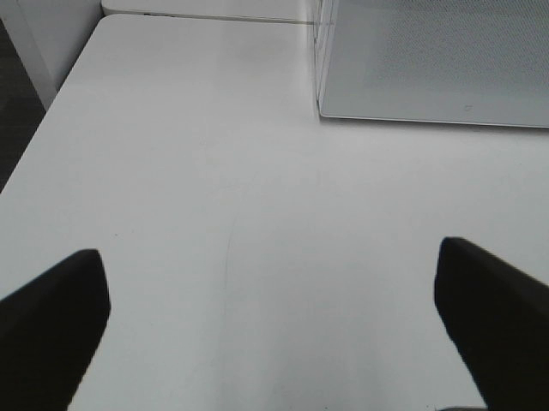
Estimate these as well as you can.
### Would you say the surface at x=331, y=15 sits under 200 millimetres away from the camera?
No

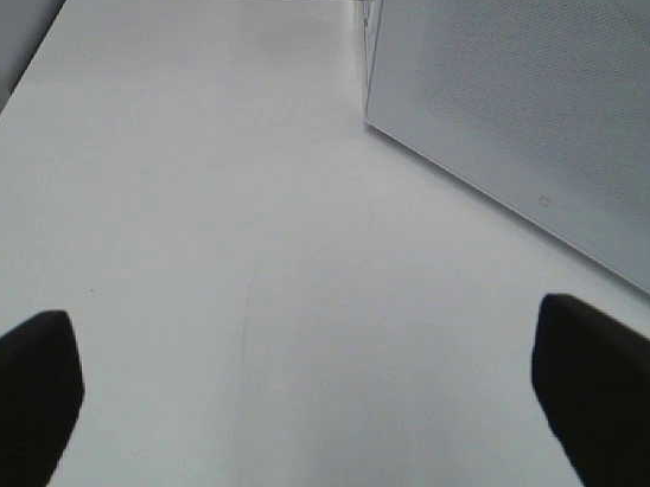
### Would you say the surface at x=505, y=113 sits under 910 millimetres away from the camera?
Yes

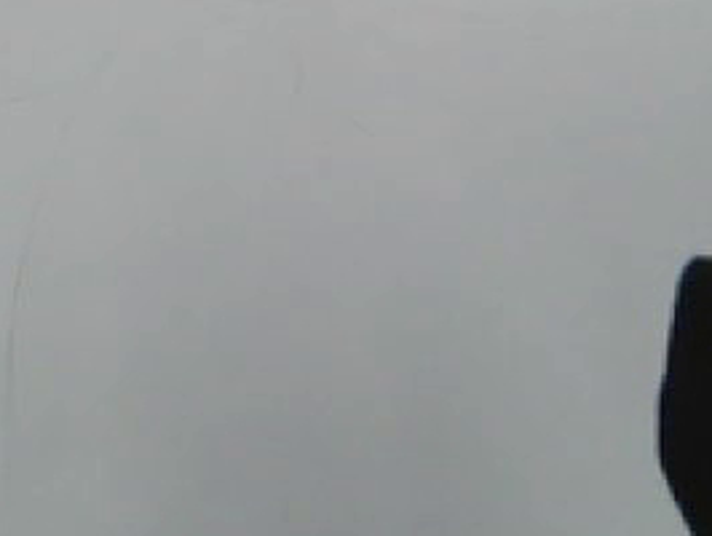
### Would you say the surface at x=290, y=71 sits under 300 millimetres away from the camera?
No

